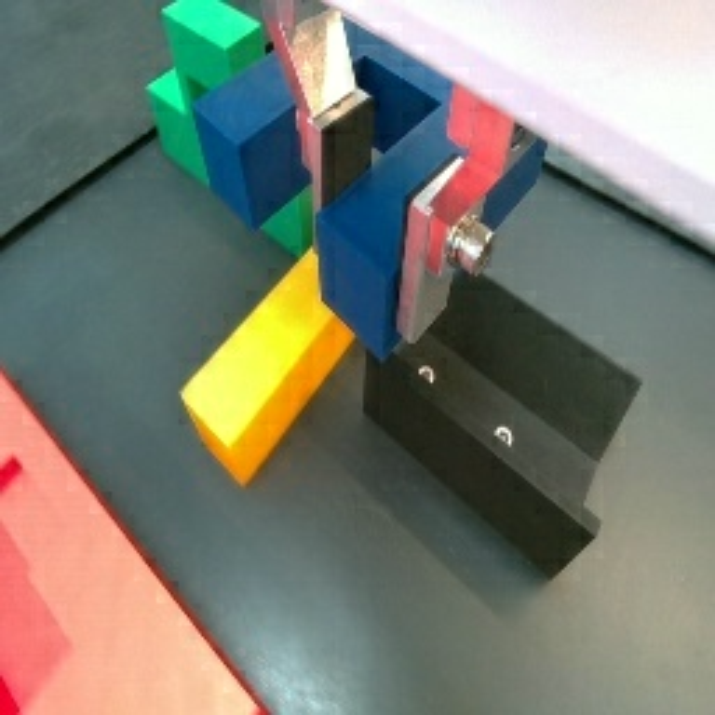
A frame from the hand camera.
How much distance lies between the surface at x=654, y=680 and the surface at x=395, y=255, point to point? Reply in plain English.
roughly 194 mm
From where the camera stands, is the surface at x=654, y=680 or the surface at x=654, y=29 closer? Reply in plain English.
That would be the surface at x=654, y=29.
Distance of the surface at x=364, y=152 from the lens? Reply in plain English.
153 mm, roughly.
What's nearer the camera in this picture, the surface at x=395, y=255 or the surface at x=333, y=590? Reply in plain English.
Closer: the surface at x=395, y=255
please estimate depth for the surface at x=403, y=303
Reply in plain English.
Estimated at 139 mm.
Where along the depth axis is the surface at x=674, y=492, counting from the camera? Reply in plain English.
Somewhere near 240 mm.
